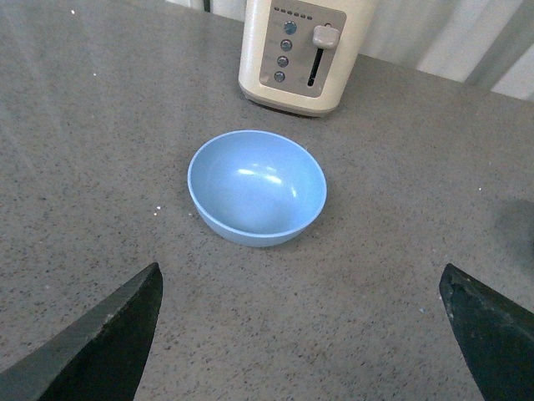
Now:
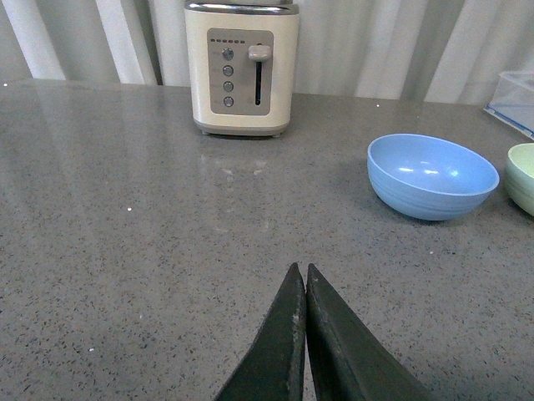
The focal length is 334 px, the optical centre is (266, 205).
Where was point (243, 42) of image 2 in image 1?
[310, 18]
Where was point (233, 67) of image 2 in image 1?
[292, 42]
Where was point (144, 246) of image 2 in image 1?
[175, 237]
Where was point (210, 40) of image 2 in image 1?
[274, 8]
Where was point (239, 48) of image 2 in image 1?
[304, 24]
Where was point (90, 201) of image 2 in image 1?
[127, 170]
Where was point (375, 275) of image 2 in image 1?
[381, 313]
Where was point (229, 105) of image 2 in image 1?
[279, 80]
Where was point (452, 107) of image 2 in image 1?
[519, 105]
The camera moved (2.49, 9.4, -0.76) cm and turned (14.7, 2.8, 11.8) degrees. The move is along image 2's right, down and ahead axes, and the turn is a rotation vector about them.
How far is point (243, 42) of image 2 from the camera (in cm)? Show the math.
Match in image 1: (310, 18)
Lens distortion: small
Without the rotation = (310, 18) rotated by (-14.7, -2.8, -11.8) degrees = (263, 115)
Parallax in y = 115 - 42 = 73 px
Pixels from centre = 115 - 205 = -90 px
Depth = (focal length × move down - pixels from centre × move ahead) / parallax = (334 × 9.4 - (-90) × (-0.76)) / 73 = (3139.6 - 68.4) / 73 = 3071.2 / 73 = 42.1 cm
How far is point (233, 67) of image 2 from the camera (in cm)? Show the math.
Match in image 1: (292, 42)
Lens distortion: small
Without the rotation = (292, 42) rotated by (-14.7, -2.8, -11.8) degrees = (252, 138)
Parallax in y = 138 - 67 = 71 px
Pixels from centre = 138 - 205 = -67 px
Depth = (focal length × move down - pixels from centre × move ahead) / parallax = (334 × 9.4 - (-67) × (-0.76)) / 71 = (3139.6 - 50.92) / 71 = 3088.68 / 71 = 43.5 cm
